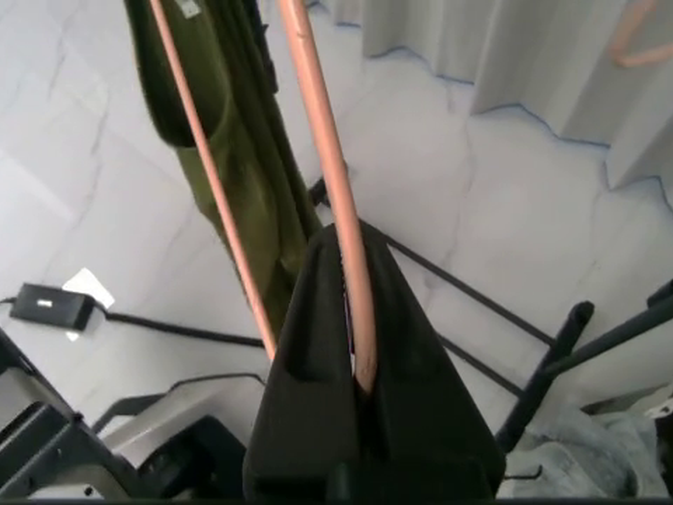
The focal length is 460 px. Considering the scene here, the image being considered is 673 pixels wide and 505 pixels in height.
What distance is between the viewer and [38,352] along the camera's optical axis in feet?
3.724

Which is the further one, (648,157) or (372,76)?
(372,76)

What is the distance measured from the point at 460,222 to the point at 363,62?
65.2 cm

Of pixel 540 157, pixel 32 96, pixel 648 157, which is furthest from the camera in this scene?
pixel 32 96

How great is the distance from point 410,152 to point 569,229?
46.8cm

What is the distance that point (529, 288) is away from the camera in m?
1.137

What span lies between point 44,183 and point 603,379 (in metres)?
1.655

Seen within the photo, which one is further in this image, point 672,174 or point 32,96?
point 32,96

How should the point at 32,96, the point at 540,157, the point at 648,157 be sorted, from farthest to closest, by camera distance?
the point at 32,96 → the point at 540,157 → the point at 648,157

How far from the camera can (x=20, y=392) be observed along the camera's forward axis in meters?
0.418

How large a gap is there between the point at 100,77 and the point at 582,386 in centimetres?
179.7

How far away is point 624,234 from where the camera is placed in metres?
1.176

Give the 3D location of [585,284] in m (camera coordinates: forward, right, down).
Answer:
(1.132, 0.598, 0.076)

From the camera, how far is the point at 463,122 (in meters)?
1.362

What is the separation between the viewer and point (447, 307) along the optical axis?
1.131 m

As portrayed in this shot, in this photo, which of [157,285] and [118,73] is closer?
[157,285]

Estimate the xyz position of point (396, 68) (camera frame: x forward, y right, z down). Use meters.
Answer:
(1.474, 0.190, -0.594)

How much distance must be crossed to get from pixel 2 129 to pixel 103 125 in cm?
37.7

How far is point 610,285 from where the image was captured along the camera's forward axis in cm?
112.6

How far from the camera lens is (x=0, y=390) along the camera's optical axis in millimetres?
417

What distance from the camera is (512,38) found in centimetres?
114.9

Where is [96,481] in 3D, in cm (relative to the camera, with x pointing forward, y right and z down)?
(39.9, -22.0, 21.1)

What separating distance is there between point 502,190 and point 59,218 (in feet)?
4.262
